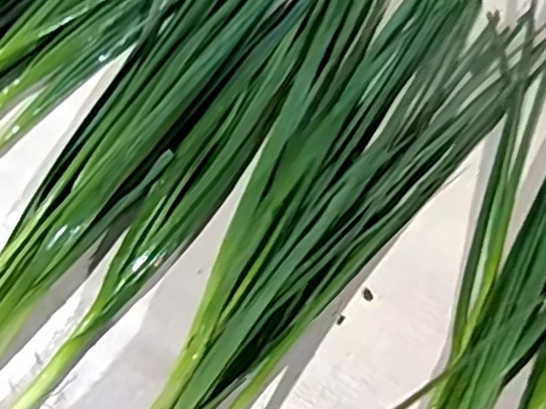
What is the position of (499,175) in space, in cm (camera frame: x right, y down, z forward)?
(19.1, -2.1, 64.3)

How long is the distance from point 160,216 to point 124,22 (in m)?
0.20

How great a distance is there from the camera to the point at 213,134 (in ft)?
2.05

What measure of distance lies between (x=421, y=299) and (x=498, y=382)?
8.7 centimetres

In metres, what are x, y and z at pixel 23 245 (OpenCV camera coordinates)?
(-0.205, 0.033, 0.558)

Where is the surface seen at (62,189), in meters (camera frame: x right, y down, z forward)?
(-0.177, -0.012, 0.581)

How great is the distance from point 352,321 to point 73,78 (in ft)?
1.09

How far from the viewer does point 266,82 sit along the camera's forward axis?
653 mm

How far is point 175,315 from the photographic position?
574 millimetres

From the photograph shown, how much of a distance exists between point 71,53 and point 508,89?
1.295 feet

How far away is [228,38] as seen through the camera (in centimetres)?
65.8

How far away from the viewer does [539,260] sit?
603mm

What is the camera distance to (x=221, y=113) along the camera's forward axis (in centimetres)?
63.5

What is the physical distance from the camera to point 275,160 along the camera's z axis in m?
0.62

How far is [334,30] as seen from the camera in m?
0.68

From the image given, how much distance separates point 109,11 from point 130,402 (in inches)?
14.28

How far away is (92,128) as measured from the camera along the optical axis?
2.020 ft

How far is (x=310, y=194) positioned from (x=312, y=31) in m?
0.17
